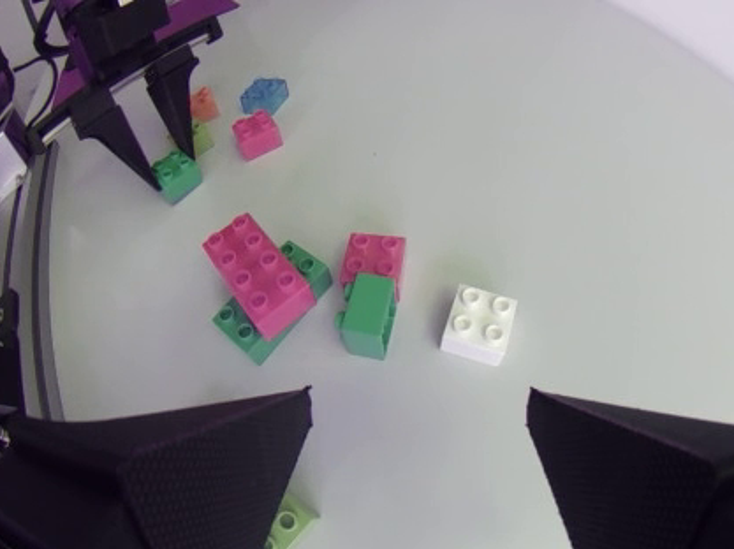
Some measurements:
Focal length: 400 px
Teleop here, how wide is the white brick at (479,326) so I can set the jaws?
3.1 cm.
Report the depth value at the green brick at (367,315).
18.2 cm.
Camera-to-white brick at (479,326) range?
19.4 cm.
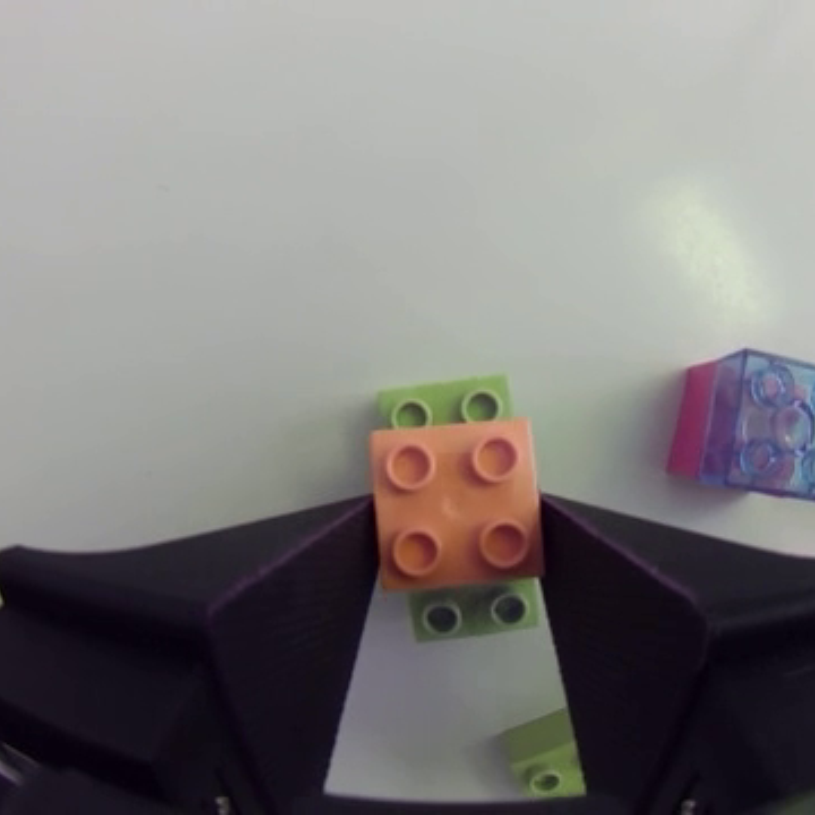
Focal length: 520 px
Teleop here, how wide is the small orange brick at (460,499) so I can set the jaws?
3.2 cm.
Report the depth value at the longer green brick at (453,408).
11.7 cm.
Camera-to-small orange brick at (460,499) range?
9.8 cm.
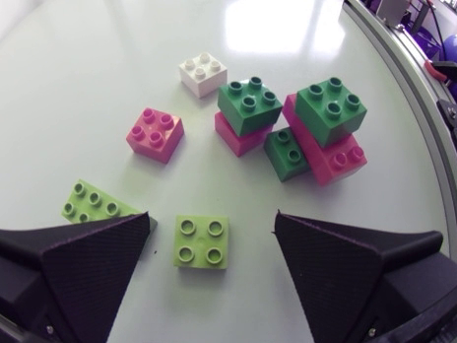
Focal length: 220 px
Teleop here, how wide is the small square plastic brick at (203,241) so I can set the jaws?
3.0 cm.
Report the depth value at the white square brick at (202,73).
17.5 cm.
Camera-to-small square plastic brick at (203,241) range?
12.0 cm.
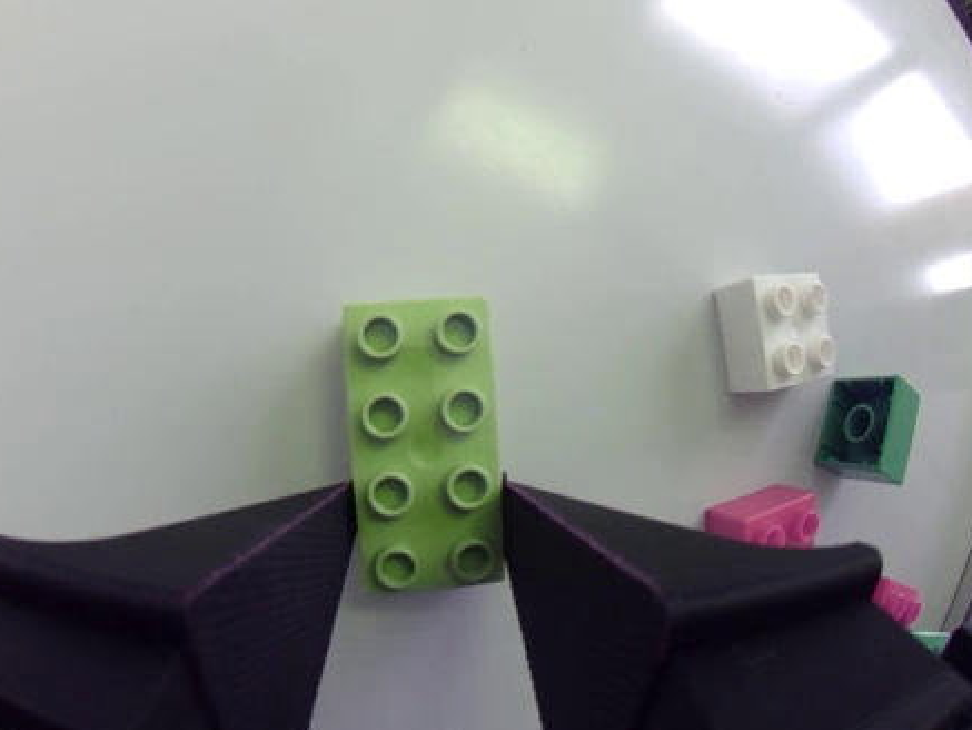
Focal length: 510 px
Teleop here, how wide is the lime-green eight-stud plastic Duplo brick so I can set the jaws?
3.0 cm.
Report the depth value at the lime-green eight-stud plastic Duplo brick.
10.4 cm.
